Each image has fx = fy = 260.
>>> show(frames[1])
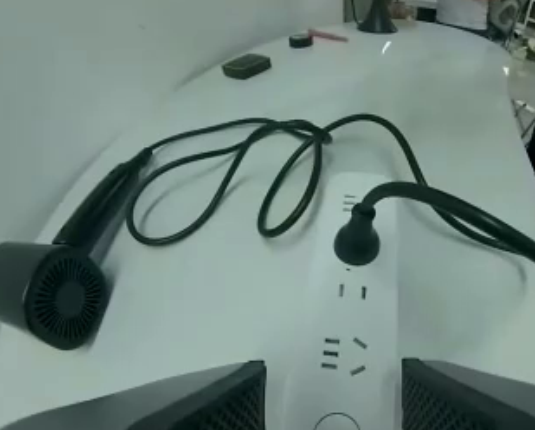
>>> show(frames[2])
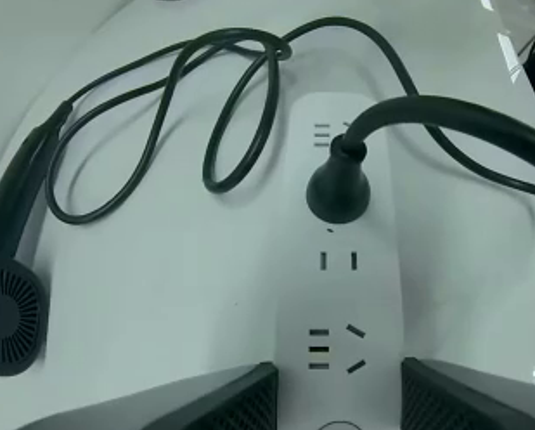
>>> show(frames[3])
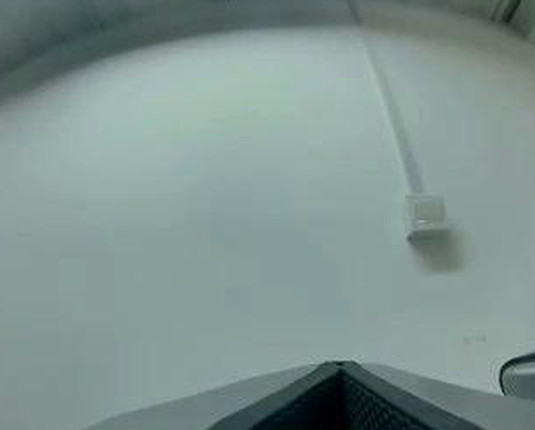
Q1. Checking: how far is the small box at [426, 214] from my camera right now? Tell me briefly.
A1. I'd estimate 17.9 in.

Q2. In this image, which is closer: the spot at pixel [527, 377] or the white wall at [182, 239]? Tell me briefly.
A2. The spot at pixel [527, 377] is nearer.

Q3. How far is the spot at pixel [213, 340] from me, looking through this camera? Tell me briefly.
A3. Approximately 18.6 in.

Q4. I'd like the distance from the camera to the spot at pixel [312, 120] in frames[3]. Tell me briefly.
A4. 26.2 in or so.

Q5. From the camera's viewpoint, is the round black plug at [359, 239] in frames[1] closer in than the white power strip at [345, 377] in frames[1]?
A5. No

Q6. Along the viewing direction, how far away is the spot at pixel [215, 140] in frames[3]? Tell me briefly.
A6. Estimated at 27.0 in.

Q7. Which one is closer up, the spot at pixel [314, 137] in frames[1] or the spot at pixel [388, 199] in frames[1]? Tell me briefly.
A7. Closer: the spot at pixel [388, 199] in frames[1]

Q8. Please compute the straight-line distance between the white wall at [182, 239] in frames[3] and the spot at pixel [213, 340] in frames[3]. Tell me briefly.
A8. About 8.7 in, straight-line.

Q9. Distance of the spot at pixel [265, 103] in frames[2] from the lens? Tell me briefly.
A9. Close to 6.6 in.

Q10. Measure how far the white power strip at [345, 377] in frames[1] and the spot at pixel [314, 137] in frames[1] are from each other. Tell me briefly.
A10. Roughly 8.3 in.

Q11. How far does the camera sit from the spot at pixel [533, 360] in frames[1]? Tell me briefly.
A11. Maybe 3.9 in.

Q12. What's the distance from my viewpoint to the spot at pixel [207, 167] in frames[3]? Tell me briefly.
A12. I'd say 25.7 in.

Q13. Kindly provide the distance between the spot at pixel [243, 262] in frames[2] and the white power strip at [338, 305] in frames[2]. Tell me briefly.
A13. It comes to 2.3 in.

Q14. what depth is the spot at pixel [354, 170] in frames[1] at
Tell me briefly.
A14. It's 9.1 in away.

